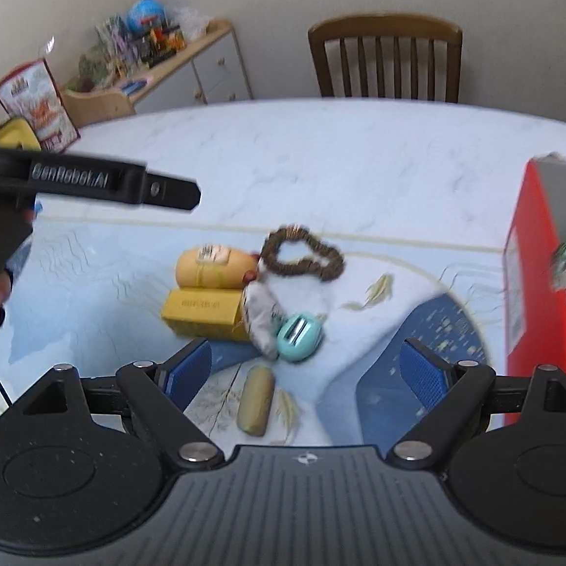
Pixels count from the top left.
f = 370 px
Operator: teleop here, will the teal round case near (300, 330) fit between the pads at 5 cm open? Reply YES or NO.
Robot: YES.
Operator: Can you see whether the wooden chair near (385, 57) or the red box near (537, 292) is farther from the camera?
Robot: The wooden chair.
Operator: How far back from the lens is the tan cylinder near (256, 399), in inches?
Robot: 9.5 in.
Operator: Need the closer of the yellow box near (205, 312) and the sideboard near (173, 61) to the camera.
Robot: The yellow box.
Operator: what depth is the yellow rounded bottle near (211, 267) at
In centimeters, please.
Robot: 30.1 cm.
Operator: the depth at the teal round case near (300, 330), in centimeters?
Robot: 27.6 cm.
